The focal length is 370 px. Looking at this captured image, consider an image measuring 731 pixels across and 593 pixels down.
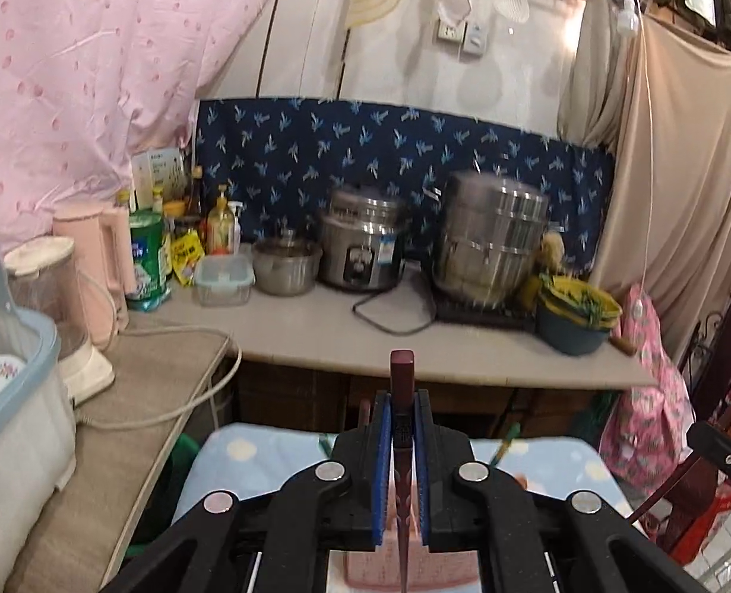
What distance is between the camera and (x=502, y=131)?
41.04 inches

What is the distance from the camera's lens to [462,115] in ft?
3.72

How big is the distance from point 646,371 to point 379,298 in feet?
2.61

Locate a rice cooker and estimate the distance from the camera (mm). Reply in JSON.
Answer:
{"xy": [362, 246], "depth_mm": 921}

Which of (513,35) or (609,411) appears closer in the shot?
(609,411)

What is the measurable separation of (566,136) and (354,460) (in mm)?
1412

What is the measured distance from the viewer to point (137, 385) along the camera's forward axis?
493 mm

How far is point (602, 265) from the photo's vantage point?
3.486 feet

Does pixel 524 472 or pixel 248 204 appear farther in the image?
pixel 248 204

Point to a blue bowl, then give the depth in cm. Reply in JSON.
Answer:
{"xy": [570, 328], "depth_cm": 78.6}

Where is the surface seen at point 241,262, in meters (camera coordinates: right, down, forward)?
(-0.323, -0.087, 0.908)

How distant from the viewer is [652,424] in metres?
0.79

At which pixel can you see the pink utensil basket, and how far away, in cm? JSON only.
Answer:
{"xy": [377, 569], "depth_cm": 29.7}

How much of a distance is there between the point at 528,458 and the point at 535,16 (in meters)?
1.44

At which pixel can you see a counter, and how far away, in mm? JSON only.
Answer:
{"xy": [489, 348], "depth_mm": 815}

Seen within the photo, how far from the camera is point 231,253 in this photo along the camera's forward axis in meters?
1.03

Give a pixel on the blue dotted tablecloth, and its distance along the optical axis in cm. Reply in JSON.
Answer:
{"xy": [258, 448], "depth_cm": 51.2}

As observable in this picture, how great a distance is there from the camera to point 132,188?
0.87 metres

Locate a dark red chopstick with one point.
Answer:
(401, 382)

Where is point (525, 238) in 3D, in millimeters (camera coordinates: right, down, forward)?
(385, -143, 821)

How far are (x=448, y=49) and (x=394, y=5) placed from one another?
1.192 ft

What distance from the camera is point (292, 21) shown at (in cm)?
99.5
